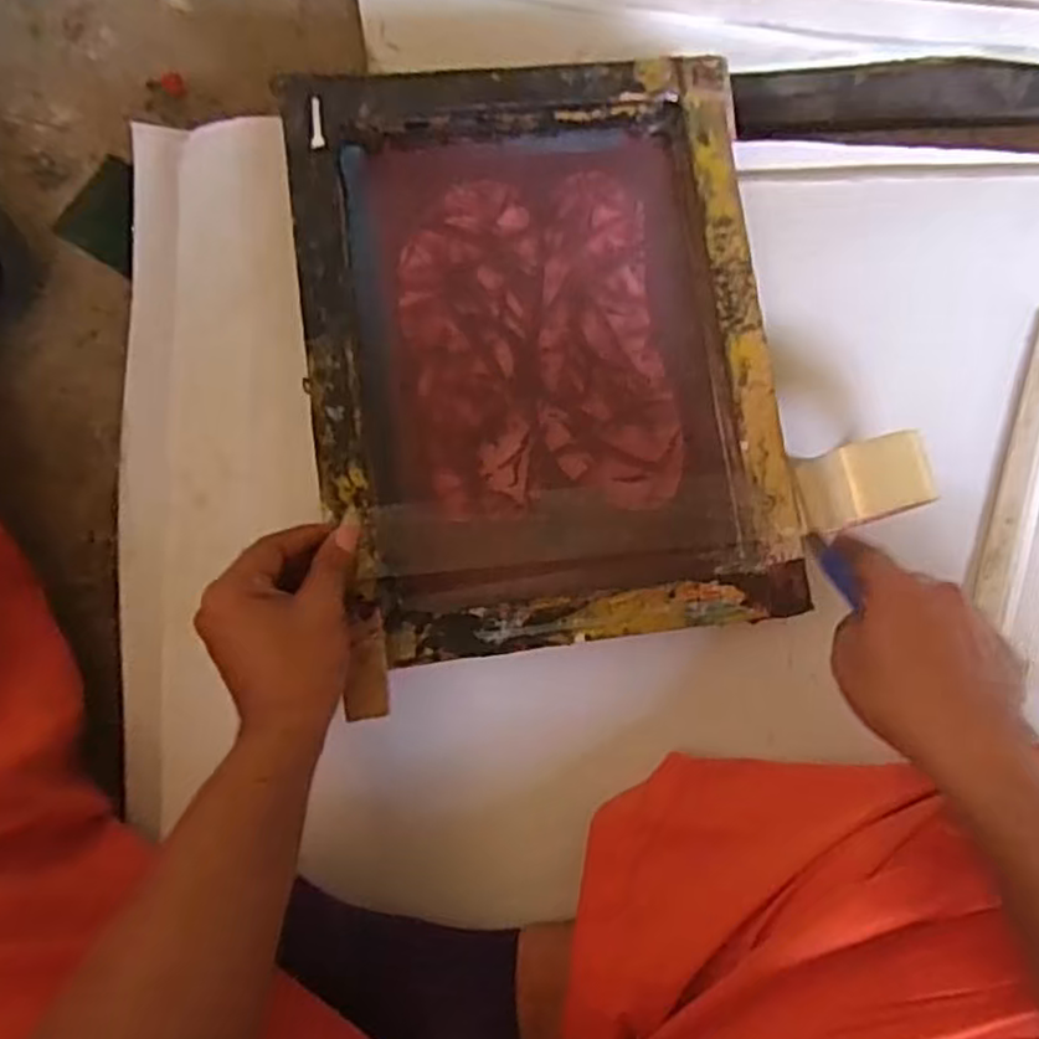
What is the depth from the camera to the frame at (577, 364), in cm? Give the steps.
Edge pixels: (500, 71), (573, 645)
Actual size across the view ≈ 40.0 cm
Apparent size = sqrt((573 - 500)^2 + (645 - 71)^2) = 579 px
Focal length ≈ 850 px
Depth = focal length * actual size / apparent size = 850 * 40.0 / 579 = 58.7 cm
